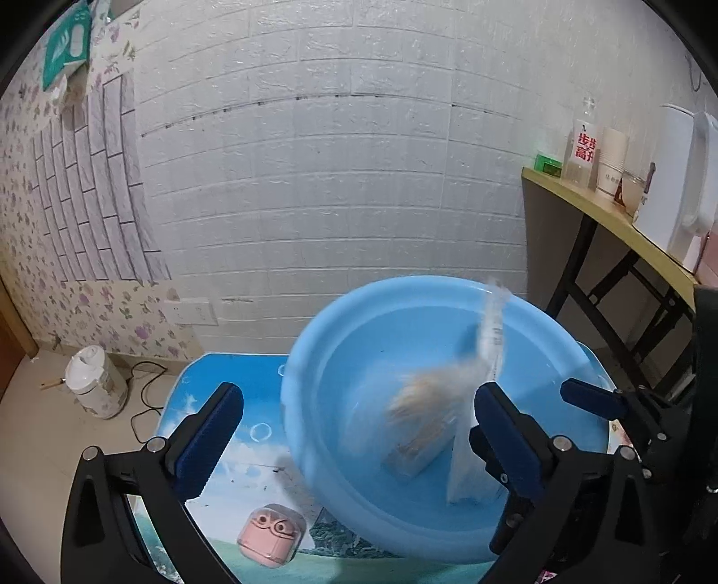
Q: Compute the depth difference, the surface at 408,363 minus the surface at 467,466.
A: About 120 mm
